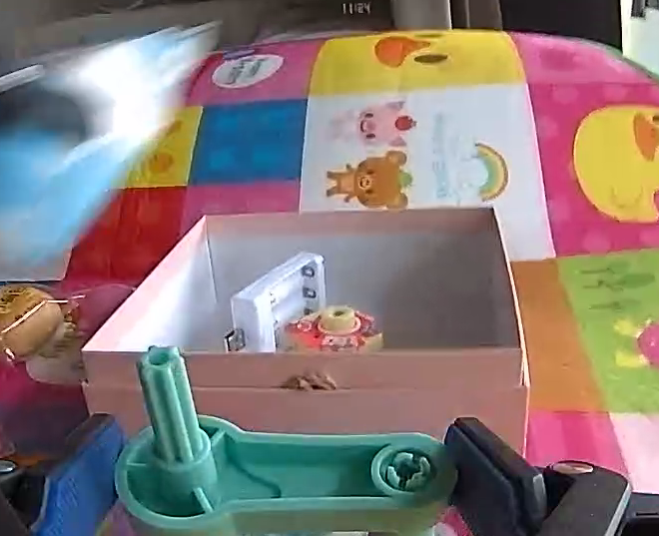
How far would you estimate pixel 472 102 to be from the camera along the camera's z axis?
0.63 m

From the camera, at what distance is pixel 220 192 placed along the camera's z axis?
617 millimetres

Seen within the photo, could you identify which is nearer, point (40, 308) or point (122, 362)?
point (122, 362)

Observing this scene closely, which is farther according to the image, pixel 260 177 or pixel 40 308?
pixel 260 177

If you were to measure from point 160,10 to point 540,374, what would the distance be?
118.8 cm

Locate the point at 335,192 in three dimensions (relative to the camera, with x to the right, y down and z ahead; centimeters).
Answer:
(0.6, -6.1, 60.1)

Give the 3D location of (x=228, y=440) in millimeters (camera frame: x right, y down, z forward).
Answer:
(-17, 30, 125)

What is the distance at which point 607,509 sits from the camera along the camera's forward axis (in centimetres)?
8.0

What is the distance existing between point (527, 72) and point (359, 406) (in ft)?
1.43

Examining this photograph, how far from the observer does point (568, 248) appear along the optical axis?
53.1 centimetres

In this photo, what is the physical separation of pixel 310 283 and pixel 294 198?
15.6cm

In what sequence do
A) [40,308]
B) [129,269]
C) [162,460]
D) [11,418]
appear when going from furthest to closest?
[129,269] > [40,308] > [11,418] > [162,460]

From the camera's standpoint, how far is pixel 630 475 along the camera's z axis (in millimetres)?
299

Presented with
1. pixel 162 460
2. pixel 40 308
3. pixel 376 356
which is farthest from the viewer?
pixel 40 308

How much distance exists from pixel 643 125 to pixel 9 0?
1.44 meters

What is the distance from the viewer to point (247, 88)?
684 millimetres

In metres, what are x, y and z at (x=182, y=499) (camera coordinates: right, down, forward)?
(-0.024, 0.038, 0.116)

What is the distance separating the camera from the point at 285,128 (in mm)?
645

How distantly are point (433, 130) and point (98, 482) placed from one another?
0.55 meters

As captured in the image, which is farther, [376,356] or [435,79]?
[435,79]

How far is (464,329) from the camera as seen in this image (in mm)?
443

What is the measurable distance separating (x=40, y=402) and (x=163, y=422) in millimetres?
320

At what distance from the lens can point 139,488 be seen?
0.381 feet
